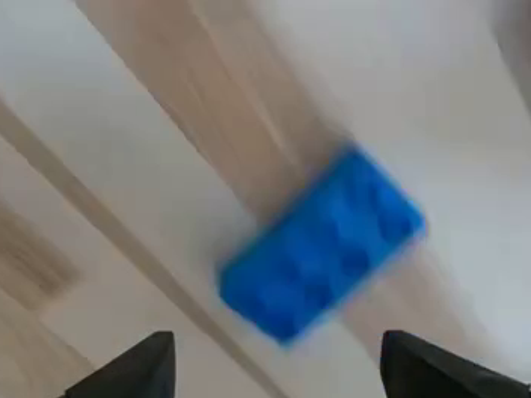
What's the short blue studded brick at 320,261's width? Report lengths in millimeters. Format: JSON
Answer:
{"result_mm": 36}
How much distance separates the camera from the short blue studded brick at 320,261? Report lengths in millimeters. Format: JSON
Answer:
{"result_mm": 162}
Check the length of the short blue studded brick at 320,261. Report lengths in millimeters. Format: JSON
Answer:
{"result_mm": 67}
